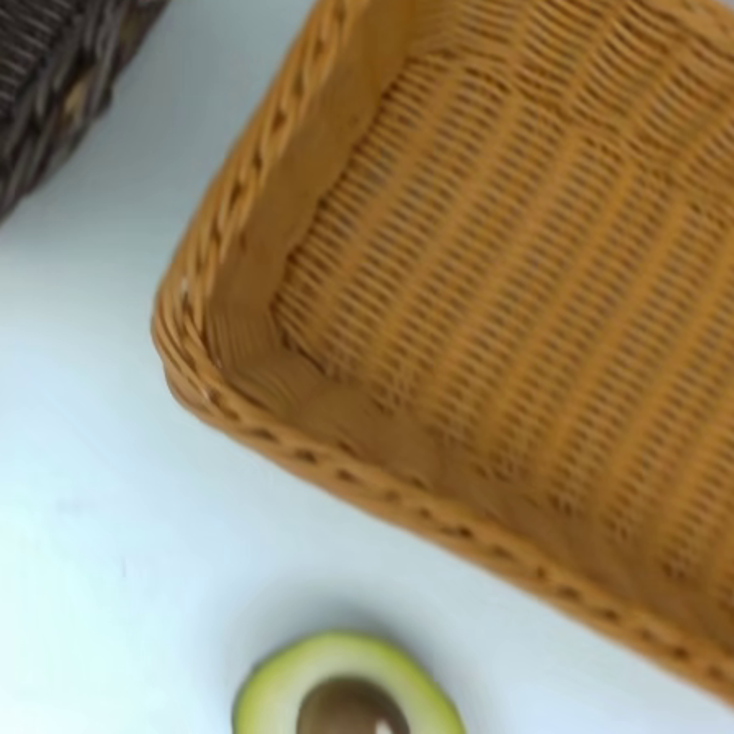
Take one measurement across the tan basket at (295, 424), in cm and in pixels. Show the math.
Actual size: about 19.1 cm
Edges: (441, 544), (725, 8)
Apparent size = sqrt((725 - 441)^2 + (544 - 8)^2) = 607 px
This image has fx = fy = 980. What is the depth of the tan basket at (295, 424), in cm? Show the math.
Depth = focal length * actual size / apparent size = 980 * 19.1 / 607 = 30.8 cm
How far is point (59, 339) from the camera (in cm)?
34.2
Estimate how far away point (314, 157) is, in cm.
31.8
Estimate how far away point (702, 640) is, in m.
0.296
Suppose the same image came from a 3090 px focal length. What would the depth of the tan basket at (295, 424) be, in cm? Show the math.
Depth = focal length * actual size / apparent size = 3090 * 19.1 / 607 = 97.2 cm
